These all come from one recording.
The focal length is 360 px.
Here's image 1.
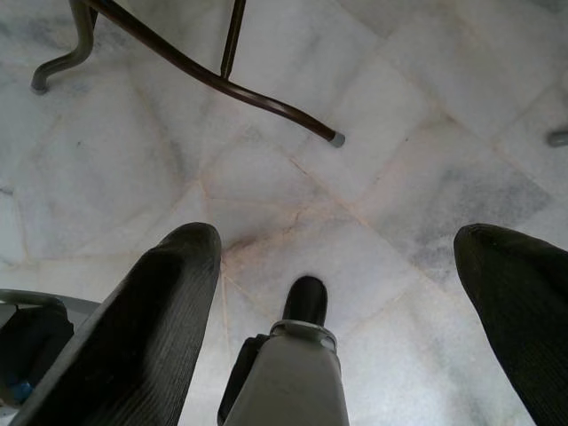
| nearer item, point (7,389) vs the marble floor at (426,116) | point (7,389) |
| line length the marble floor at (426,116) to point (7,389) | 693 mm |
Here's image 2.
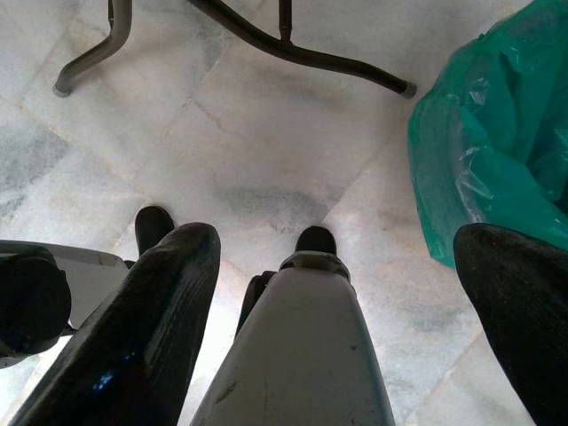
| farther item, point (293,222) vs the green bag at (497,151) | point (293,222) |
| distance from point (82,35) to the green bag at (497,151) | 686 mm |
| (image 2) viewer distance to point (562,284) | 64 mm |
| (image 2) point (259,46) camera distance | 447 mm |
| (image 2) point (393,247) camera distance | 601 mm |
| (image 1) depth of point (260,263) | 655 mm |
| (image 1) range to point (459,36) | 675 mm |
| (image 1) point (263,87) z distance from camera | 693 mm |
